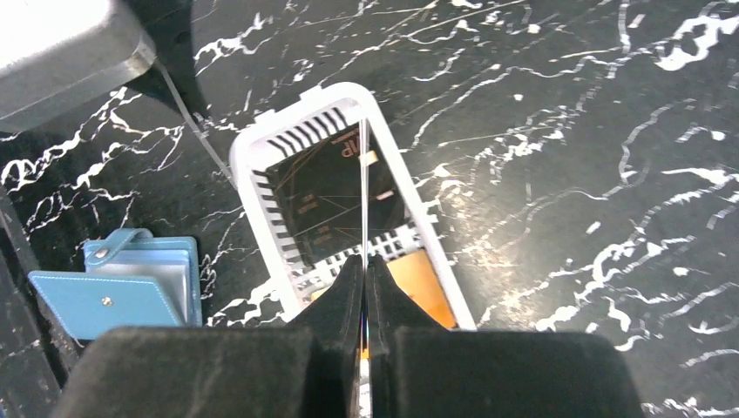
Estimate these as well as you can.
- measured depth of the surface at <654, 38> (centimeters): 25
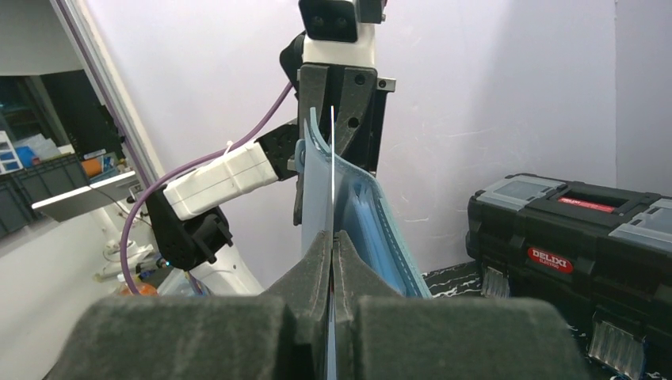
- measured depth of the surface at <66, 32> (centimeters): 66
